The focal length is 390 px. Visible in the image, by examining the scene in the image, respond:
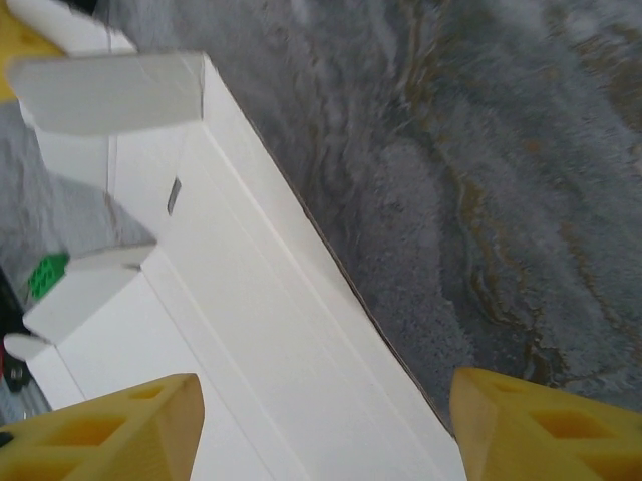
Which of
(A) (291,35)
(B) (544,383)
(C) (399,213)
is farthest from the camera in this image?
(A) (291,35)

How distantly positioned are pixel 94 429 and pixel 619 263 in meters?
0.222

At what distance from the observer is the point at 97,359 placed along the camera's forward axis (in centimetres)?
32.8

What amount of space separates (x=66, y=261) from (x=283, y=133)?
305mm

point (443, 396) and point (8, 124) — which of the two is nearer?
point (443, 396)

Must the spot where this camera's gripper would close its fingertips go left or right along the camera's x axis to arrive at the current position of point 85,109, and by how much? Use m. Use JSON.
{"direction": "left", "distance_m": 0.071}

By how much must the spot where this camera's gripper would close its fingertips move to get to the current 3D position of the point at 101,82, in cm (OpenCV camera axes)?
(-6.5, -8.1, 1.9)

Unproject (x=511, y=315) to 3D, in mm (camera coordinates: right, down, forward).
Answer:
(103, 40, 212)

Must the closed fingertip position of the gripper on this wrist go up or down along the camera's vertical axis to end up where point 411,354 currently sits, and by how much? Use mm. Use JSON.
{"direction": "down", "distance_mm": 34}

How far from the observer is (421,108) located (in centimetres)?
24.2

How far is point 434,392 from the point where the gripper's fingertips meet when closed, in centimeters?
16.1

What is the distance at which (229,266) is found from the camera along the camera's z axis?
0.202 m

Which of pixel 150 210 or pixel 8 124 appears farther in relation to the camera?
pixel 8 124

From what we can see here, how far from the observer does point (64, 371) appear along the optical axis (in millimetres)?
354

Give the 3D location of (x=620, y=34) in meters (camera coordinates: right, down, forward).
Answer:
(0.148, -0.103, 0.193)

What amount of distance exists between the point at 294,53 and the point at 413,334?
219mm

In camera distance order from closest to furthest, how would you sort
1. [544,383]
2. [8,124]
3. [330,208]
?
1. [544,383]
2. [330,208]
3. [8,124]

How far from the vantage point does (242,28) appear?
0.319 meters

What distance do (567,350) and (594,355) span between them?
12mm

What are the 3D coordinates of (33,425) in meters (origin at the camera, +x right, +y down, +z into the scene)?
(-0.051, 0.032, 0.068)

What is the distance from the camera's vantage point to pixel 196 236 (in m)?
0.209

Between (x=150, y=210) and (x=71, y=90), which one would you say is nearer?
(x=71, y=90)

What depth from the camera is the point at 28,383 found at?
0.457 meters

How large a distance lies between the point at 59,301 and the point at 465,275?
294mm

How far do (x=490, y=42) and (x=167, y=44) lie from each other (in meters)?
0.290

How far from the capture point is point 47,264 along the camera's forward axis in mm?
418

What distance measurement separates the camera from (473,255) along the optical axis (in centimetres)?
22.3
